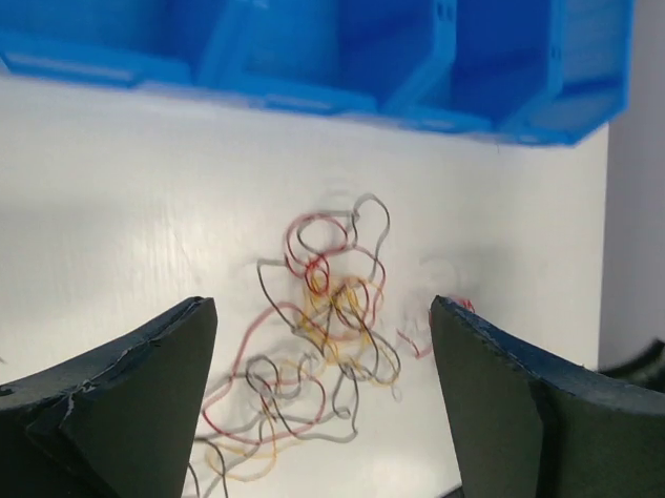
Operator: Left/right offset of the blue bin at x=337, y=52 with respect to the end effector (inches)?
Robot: 0.4 inches right.
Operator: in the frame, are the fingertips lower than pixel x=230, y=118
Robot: Yes.
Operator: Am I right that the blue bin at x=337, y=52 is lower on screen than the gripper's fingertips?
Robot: No.
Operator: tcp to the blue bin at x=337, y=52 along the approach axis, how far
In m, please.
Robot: 0.308 meters.
